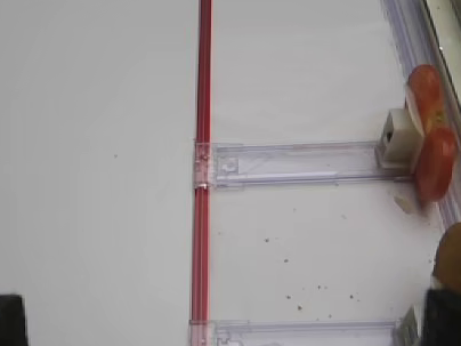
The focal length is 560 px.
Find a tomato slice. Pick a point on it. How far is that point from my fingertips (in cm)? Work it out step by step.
Where the fingertips would meet: pixel (226, 331), depth ≈ 12.1 cm
Tomato slice: pixel (434, 168), depth ≈ 34.5 cm
Forward = object depth - fingertip depth = 34.5 - 12.1 = 22.4 cm
Right of the fingertips ≈ 13.0 cm
Down from the fingertips ≈ -4.9 cm
Total distance = sqrt(forward^2 + right^2 + down^2) = sqrt(22.4^2 + 13.0^2 + (-4.9)^2) = 26.4 cm
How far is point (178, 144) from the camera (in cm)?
42.4
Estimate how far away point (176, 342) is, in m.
0.339
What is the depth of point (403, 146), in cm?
37.1
